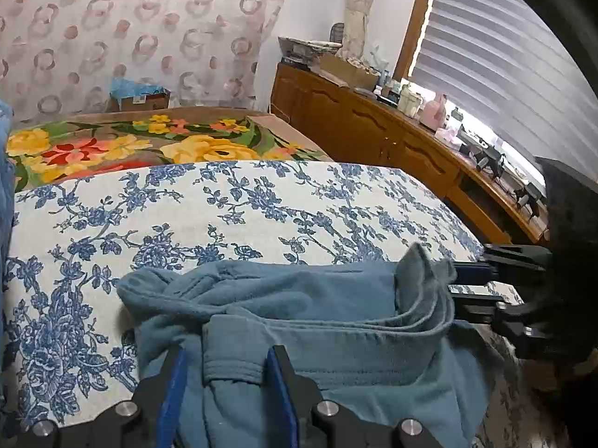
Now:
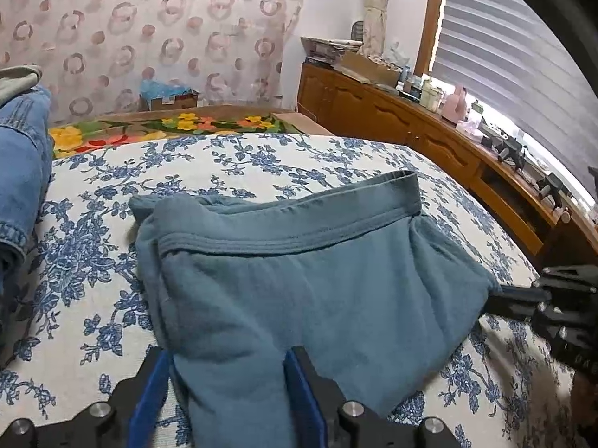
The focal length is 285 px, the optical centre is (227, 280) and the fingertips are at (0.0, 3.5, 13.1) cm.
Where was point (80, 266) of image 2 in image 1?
[66, 366]
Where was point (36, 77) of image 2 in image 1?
out of view
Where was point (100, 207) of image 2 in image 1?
[77, 273]
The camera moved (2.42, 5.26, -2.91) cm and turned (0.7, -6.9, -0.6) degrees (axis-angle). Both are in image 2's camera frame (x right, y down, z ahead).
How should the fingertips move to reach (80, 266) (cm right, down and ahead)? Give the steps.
Same point in image 1: (66, 366)
Lens distortion: too large to triangulate
Depth: about 15.9 cm
Right of the camera: about -9.1 cm
Down from the camera: about -0.9 cm
Offset = (right, down, depth) - fingertips = (-9.1, -0.9, 15.9) - (0.0, 3.5, 13.1) = (-9.1, -4.4, 2.8) cm
Between the fingers? no
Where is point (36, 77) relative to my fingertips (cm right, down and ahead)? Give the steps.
Same point in image 1: out of view, so can't triangulate
Depth: about 15.0 cm
Right of the camera: about -16.0 cm
Down from the camera: about -17.0 cm
Offset = (right, down, depth) - fingertips = (-16.0, -17.0, 15.0) - (0.0, 3.5, 13.1) = (-16.0, -20.5, 1.9) cm
Between the fingers? no
